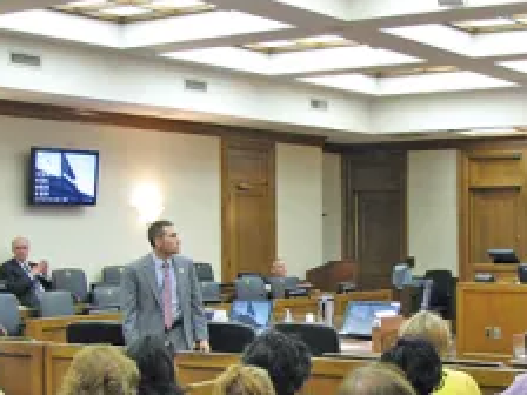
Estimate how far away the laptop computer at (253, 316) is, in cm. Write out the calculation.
Endpoints: (229, 315), (271, 315)
Physical span ≈ 32.7 cm
Span in pixels = 271 - 229 = 42 px
Focal length ≈ 1170 px
Distance = focal length · physical span / span in pixels = 1170 · 32.7 / 42 = 910.9 cm
